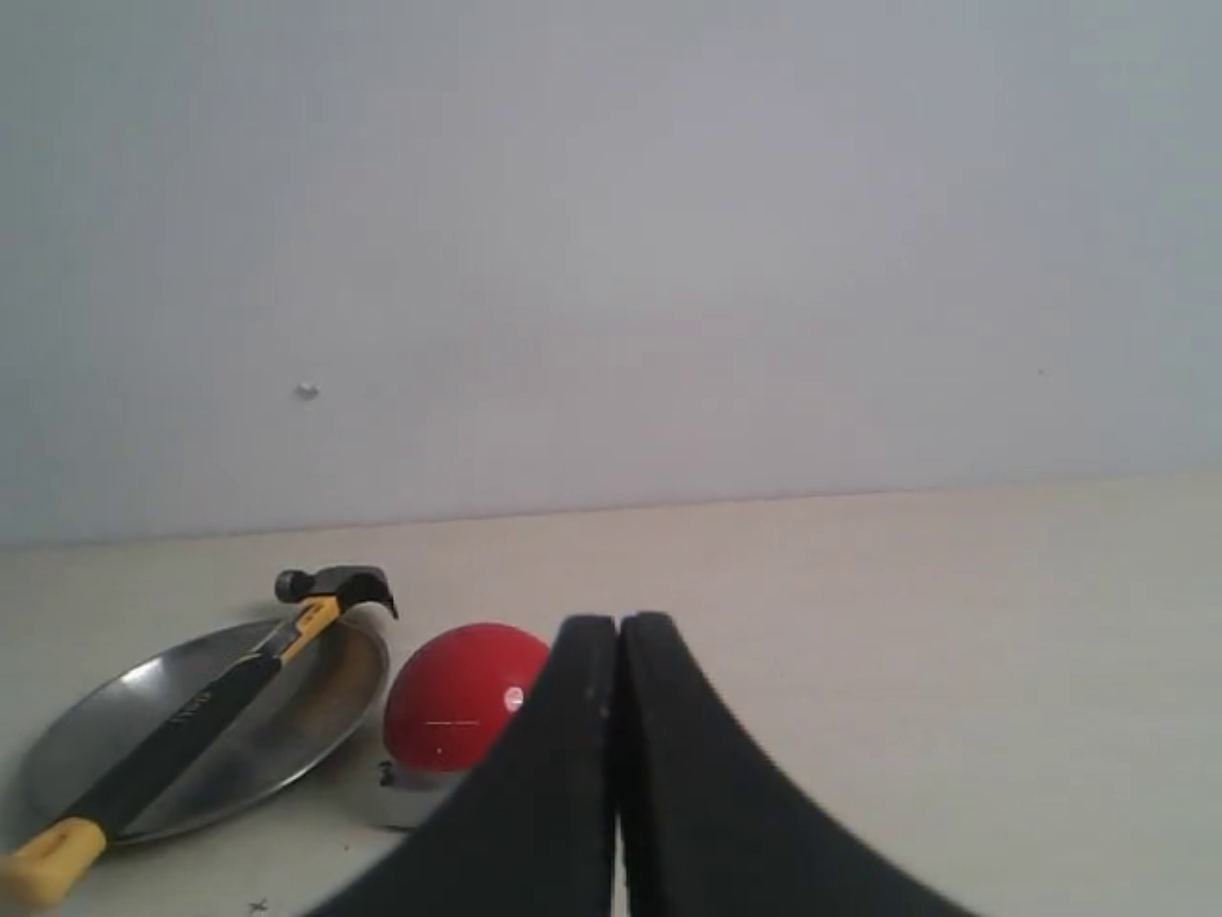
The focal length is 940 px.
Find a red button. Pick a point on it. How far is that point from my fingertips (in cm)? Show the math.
Where the fingertips would meet: at (620, 688), depth ≈ 12.0 cm
Red button: at (461, 694), depth ≈ 44.5 cm
Ahead = object depth − fingertip depth = 44.5 − 12.0 = 32.5 cm
Right of the fingertips ≈ -7.1 cm
Down from the fingertips ≈ 9.4 cm
Straight-line distance = √(ahead² + right² + down²) = √(32.5² + (-7.1)² + 9.4²) = 34.6 cm
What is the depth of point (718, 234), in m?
0.664
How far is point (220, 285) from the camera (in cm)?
76.6
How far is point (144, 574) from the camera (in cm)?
81.3
